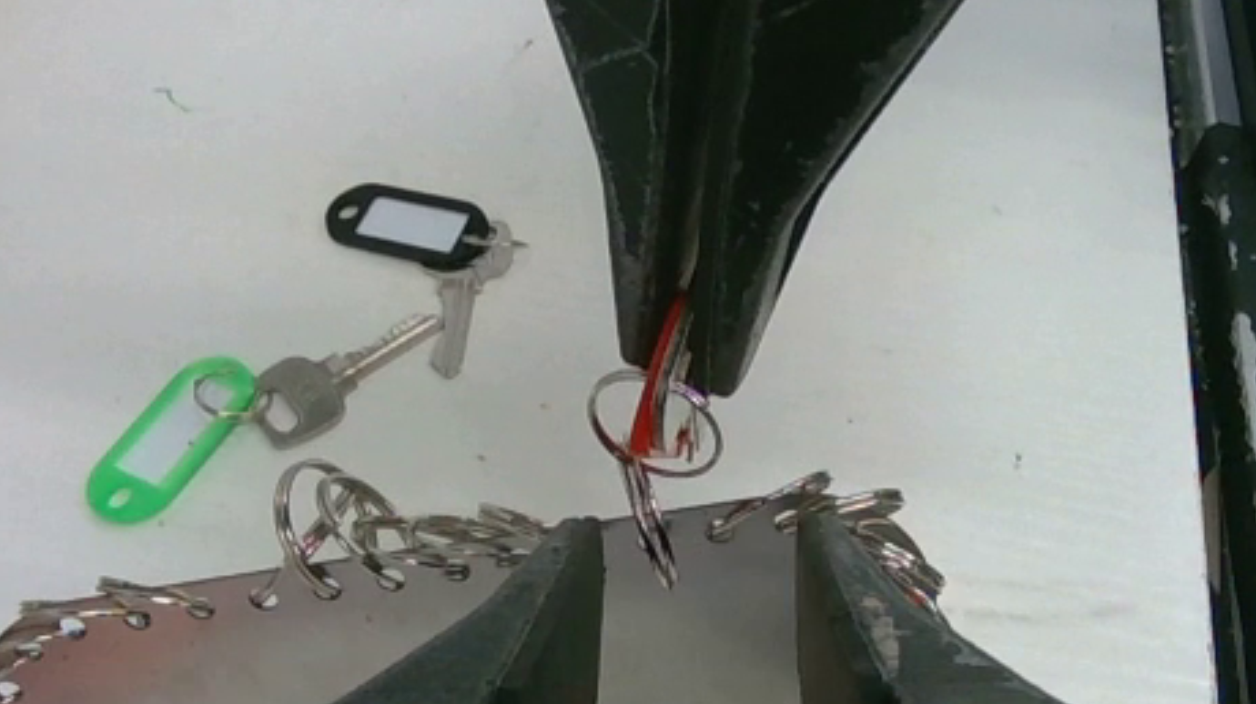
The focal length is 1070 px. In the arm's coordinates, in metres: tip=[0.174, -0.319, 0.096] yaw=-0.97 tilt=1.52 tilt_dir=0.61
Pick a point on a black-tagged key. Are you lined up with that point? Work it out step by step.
Black-tagged key: pixel (408, 230)
Spot straight below the gripper: (695, 536)
Error right in the picture ≈ -0.082 m
Error up in the picture ≈ 0.139 m
Picture right, in the arm's axes = (cos(yaw), sin(yaw)) = (cos(-0.97), sin(-0.97)) = (0.565, -0.825)
Picture up, in the arm's axes = (-sin(yaw), cos(yaw)) = (0.825, 0.565)
Move = error right * picture right + error up * picture up = -0.082 * (0.565, -0.825) + 0.139 * (0.825, 0.565) = (0.068, 0.146) m
Goal = tip + move = (0.174, -0.319) + (0.068, 0.146) = (0.242, -0.173) m
Length of the move = sqrt(0.068^2 + 0.146^2) = 0.161 m
Lined up (within 0.02 m)? 0.161 >= 0.02, so no
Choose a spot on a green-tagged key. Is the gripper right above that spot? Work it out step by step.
Green-tagged key: pixel (173, 446)
Spot straight below the gripper: (695, 536)
Error right in the picture ≈ -0.129 m
Error up in the picture ≈ 0.070 m
Picture right, in the arm's axes = (cos(yaw), sin(yaw)) = (cos(-0.97), sin(-0.97)) = (0.565, -0.825)
Picture up, in the arm's axes = (-sin(yaw), cos(yaw)) = (0.825, 0.565)
Move = error right * picture right + error up * picture up = -0.129 * (0.565, -0.825) + 0.070 * (0.825, 0.565) = (-0.015, 0.146) m
Goal = tip + move = (0.174, -0.319) + (-0.015, 0.146) = (0.159, -0.173) m
Length of the move = sqrt((-0.015)^2 + 0.146^2) = 0.147 m
Lined up (within 0.02 m)? 0.147 >= 0.02, so no
